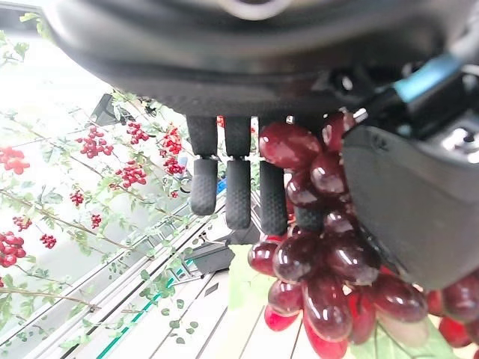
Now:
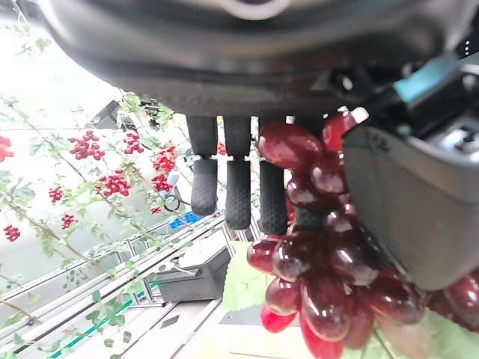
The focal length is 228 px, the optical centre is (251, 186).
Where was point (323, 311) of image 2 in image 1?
moved
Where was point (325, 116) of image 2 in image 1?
on the gripper
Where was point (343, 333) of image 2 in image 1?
moved
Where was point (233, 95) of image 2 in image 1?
on the gripper
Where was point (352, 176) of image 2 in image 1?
on the gripper
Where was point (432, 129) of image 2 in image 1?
on the gripper
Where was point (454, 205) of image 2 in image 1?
on the gripper
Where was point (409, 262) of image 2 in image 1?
on the gripper
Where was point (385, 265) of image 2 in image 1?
on the gripper
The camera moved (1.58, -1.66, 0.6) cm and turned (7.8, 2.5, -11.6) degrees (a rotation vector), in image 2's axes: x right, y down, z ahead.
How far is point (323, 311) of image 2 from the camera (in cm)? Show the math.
Match in image 1: it moved, so can't triangulate
Depth ≈ 9.1 cm
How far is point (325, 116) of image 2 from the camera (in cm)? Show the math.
Match in image 1: it moves with the camera, so can't triangulate
Depth ≈ 9.3 cm
